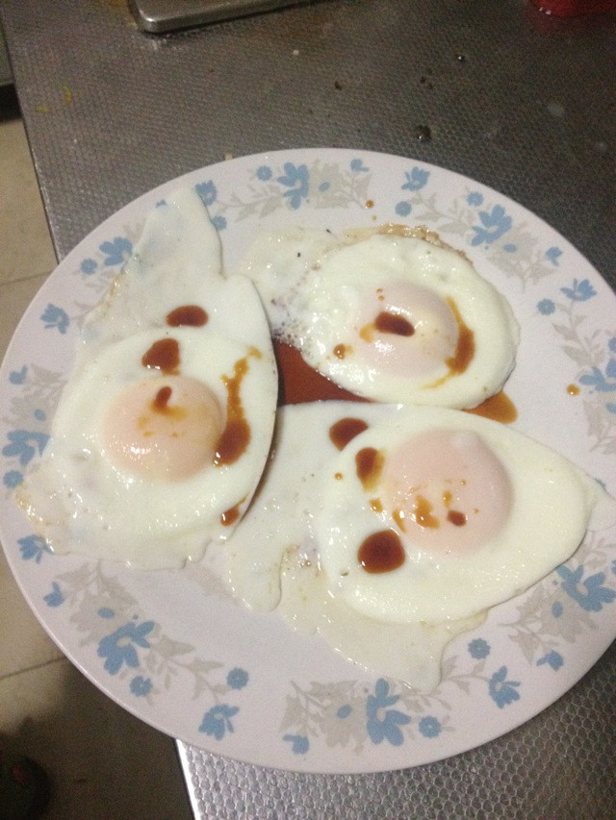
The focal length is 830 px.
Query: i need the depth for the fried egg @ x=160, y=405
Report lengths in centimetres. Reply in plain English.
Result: 30.0 cm, roughly.
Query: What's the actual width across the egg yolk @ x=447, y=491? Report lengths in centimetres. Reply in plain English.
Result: It measures about 4.6 cm.
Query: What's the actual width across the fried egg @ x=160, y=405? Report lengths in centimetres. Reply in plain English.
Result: 7.6 cm
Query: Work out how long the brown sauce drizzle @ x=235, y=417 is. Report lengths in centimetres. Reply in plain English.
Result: 4.3 cm.
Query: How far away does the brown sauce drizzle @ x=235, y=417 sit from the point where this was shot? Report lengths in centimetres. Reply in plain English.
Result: 30.7 cm from the camera.
